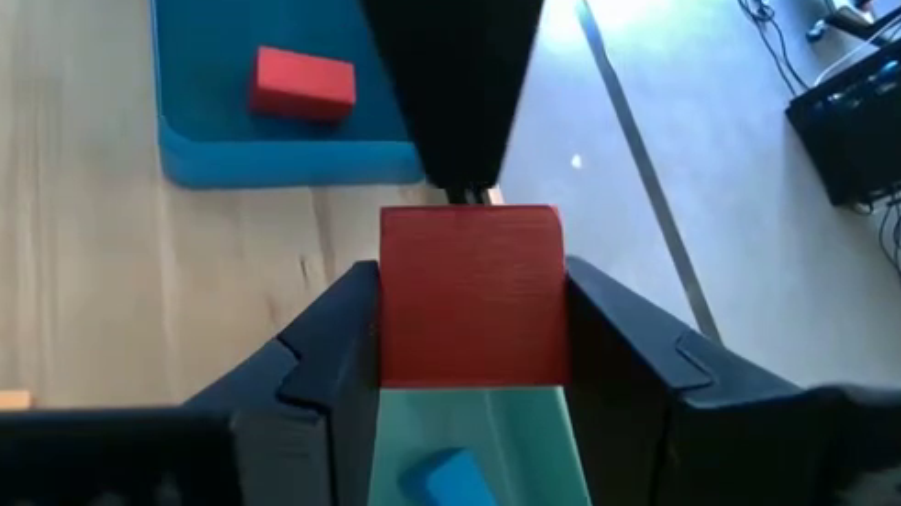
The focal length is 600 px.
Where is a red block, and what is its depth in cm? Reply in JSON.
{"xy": [472, 257], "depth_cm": 9.7}
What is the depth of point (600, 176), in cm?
179.3
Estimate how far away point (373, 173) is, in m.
0.37
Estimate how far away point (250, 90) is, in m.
0.36
